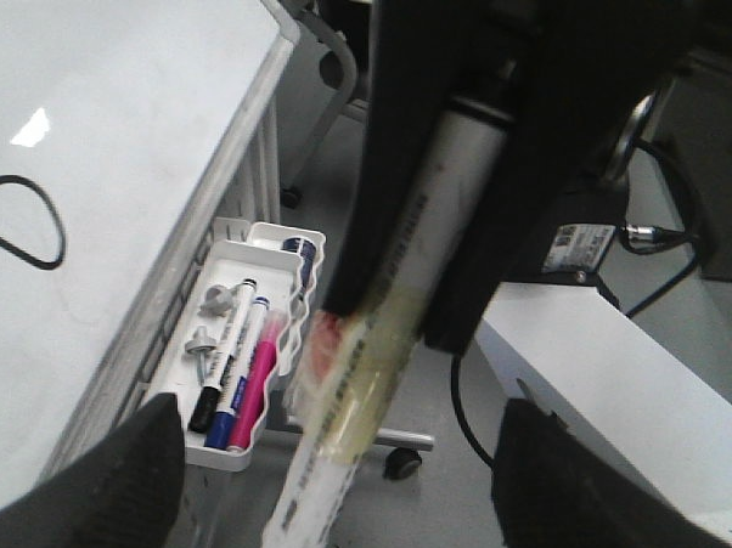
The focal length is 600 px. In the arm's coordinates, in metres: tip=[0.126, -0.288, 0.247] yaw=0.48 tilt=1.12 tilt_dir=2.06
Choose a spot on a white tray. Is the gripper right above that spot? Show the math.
White tray: at (231, 458)
Spot straight below the gripper: (338, 513)
Gap right in the image: about -0.071 m
Gap up in the image: about 0.134 m
Image right, in the arm's axes = (cos(yaw), sin(yaw)) = (cos(0.48), sin(0.48)) = (0.887, 0.462)
Image up, in the arm's axes = (-sin(yaw), cos(yaw)) = (-0.462, 0.887)
Move = gap right * image right + gap up * image up = -0.071 * (0.887, 0.462) + 0.134 * (-0.462, 0.887) = (-0.125, 0.086) m
Target = tip + move = (0.126, -0.288) + (-0.125, 0.086) = (0.001, -0.202) m
Distance to move = sqrt((-0.125)^2 + 0.086^2) = 0.152 m
Lined up (within 0.02 m)? 0.152 >= 0.02, so no
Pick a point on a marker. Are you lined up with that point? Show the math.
Marker: at (349, 439)
Spot straight below the gripper: (338, 513)
Gap right in the image: about 0.002 m
Gap up in the image: about 0.012 m
Image right, in the arm's axes = (cos(yaw), sin(yaw)) = (cos(0.48), sin(0.48)) = (0.887, 0.462)
Image up, in the arm's axes = (-sin(yaw), cos(yaw)) = (-0.462, 0.887)
Move = gap right * image right + gap up * image up = 0.002 * (0.887, 0.462) + 0.012 * (-0.462, 0.887) = (-0.004, 0.012) m
Target = tip + move = (0.126, -0.288) + (-0.004, 0.012) = (0.122, -0.276) m
Distance to move = sqrt((-0.004)^2 + 0.012^2) = 0.013 m
Lined up (within 0.02 m)? 0.013 < 0.02, so yes
